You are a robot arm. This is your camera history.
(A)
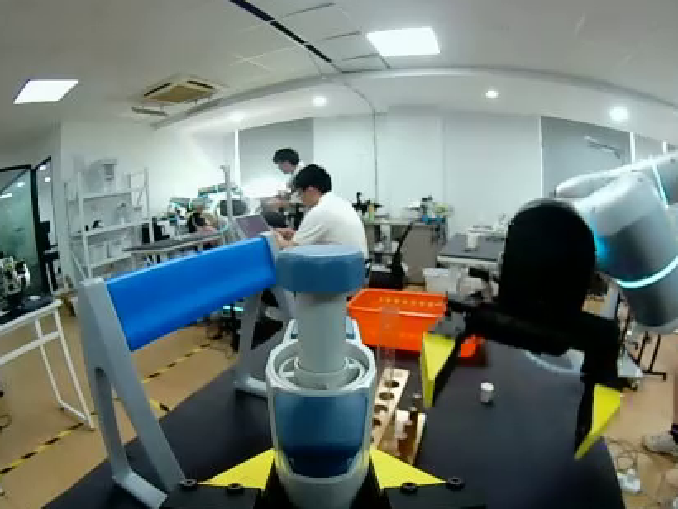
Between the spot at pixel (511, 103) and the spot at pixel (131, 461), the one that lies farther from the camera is the spot at pixel (511, 103).
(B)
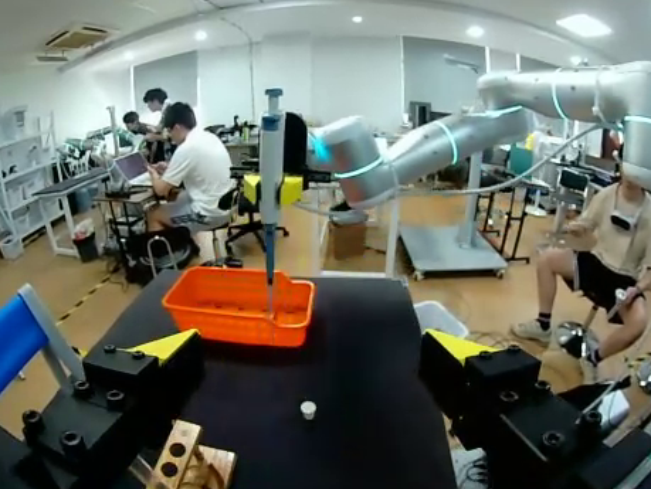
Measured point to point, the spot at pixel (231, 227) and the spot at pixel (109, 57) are 4.0 m apart.
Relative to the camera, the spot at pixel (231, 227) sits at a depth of 2.8 m.
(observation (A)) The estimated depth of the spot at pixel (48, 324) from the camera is 3.0 m.
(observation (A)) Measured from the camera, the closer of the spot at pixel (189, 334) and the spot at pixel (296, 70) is the spot at pixel (189, 334).
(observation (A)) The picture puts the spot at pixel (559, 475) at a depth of 0.3 m.
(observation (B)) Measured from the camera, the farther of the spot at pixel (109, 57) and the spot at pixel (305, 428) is the spot at pixel (109, 57).
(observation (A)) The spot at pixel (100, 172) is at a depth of 3.8 m.
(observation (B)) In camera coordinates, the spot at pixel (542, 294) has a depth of 1.4 m.
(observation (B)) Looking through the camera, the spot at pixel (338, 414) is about 0.4 m away.
